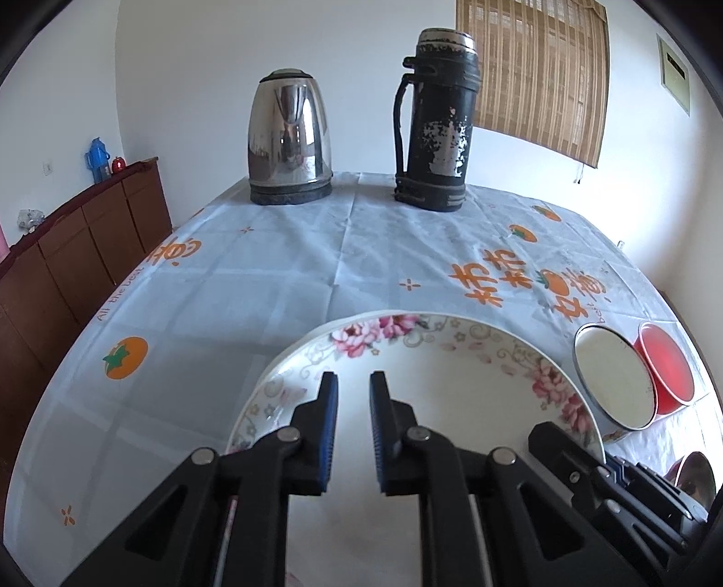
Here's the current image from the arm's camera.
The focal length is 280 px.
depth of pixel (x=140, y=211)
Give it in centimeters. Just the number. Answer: 157.0
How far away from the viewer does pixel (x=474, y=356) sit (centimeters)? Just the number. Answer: 15.2
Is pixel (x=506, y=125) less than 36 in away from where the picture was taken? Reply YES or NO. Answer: NO.
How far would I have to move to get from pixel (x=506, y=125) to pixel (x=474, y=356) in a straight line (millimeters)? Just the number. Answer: 1877
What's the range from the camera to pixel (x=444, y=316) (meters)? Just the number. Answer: 0.157
